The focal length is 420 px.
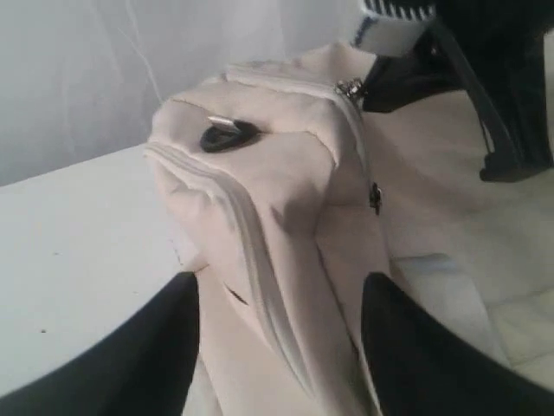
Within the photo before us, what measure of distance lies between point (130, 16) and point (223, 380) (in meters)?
0.50

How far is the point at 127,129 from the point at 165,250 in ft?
1.02

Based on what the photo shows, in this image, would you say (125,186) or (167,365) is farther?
(125,186)

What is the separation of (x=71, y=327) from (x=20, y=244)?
0.16 m

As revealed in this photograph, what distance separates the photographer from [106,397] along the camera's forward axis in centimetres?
6.2

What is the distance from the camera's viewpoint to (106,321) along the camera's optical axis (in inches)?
15.49

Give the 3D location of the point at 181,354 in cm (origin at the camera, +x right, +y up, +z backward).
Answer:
(-2.2, -3.8, -9.9)

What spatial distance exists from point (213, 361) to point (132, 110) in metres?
0.47

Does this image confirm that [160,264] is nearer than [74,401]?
No

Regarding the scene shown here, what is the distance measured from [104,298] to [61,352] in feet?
0.19

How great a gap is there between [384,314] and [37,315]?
1.352 ft

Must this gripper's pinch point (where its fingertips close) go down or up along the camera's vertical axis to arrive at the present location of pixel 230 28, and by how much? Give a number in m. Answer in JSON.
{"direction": "up", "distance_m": 0.281}

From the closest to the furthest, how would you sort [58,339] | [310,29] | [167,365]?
1. [167,365]
2. [58,339]
3. [310,29]

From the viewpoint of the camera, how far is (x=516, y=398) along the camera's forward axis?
0.06 meters

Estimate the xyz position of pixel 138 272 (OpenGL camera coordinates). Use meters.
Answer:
(-0.140, -0.086, -0.437)

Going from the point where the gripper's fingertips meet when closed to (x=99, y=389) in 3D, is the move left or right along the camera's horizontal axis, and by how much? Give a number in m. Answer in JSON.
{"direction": "left", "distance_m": 0.028}

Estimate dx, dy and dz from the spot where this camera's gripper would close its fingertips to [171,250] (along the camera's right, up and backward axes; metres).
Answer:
(-0.112, -0.034, -0.337)

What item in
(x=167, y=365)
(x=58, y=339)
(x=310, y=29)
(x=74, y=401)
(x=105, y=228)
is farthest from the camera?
(x=310, y=29)

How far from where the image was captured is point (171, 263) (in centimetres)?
44.2

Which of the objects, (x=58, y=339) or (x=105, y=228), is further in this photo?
(x=105, y=228)

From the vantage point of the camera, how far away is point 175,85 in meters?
0.68

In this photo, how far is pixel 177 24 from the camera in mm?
630

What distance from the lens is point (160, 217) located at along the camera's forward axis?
50.2 cm

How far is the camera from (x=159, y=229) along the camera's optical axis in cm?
48.5

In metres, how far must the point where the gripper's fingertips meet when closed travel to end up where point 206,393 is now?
0.24

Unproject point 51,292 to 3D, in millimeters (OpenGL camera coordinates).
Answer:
(-224, -104, -431)

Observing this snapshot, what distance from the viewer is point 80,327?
39.3 cm
